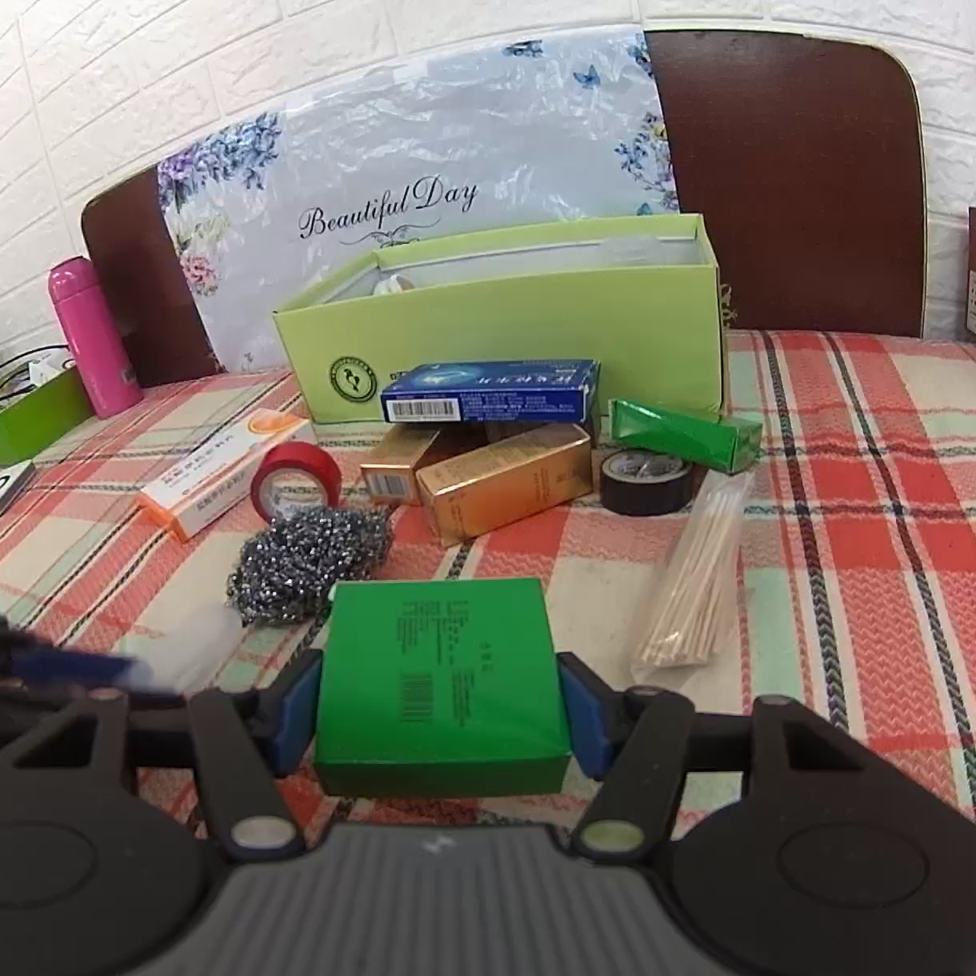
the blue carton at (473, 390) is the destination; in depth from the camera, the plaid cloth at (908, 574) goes farther
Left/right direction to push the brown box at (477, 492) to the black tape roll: right.
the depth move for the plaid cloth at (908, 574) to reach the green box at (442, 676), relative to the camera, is closer
